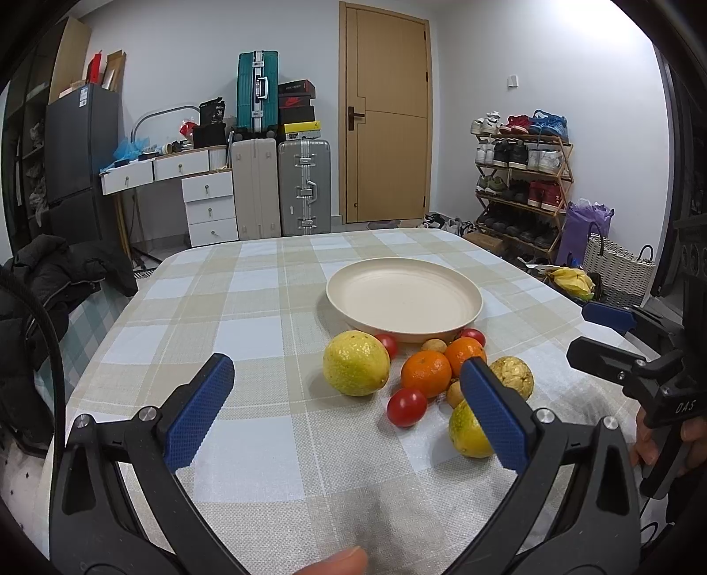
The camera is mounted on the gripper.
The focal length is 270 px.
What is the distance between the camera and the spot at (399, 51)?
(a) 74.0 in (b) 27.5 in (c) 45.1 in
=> a
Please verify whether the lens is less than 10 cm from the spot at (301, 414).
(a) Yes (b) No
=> b
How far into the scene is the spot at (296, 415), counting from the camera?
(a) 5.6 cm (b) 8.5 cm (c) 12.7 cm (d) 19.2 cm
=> d
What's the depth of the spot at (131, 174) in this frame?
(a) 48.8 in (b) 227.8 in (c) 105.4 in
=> a
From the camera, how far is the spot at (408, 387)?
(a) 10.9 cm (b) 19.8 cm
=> b
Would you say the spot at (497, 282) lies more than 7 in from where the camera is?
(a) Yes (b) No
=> a
